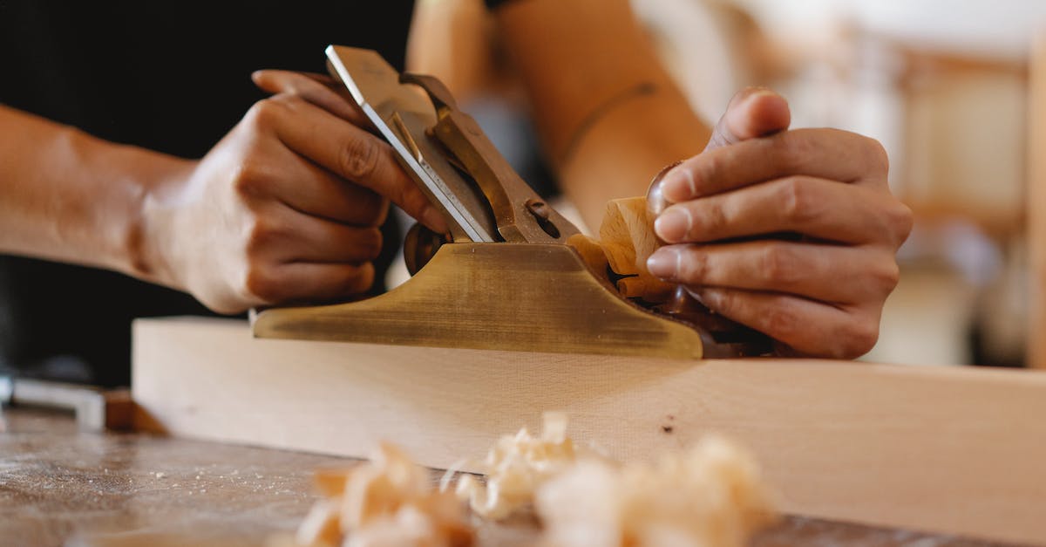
**Farther one, the curled wood shaving at (518, 468) or the hand plane at (493, 251)?
A) the curled wood shaving
B) the hand plane**
B

**the depth at the spot at pixel (198, 182)?
A) 0.32 m
B) 0.67 m
C) 0.22 m
D) 0.46 m**
B

**Verify: the spot at pixel (861, 302) has smaller depth from the camera than the spot at pixel (317, 295).
A) No
B) Yes**
B

**What's the camera's distance to the spot at pixel (488, 360)?
A) 0.31 m
B) 0.60 m**
B

**If I drew a straight line from the hand plane at (493, 251) to the spot at pixel (198, 182), how long would it be?
A) 0.18 m
B) 0.32 m
C) 0.10 m**
A

**Measure the straight-line distance from the curled wood shaving at (518, 468) to the spot at pixel (488, 360).
A) 0.10 m
B) 0.14 m**
A

**Tell me the distance between the spot at pixel (861, 302) and the spot at pixel (317, 295).
A) 0.15 m
B) 0.26 m**
B

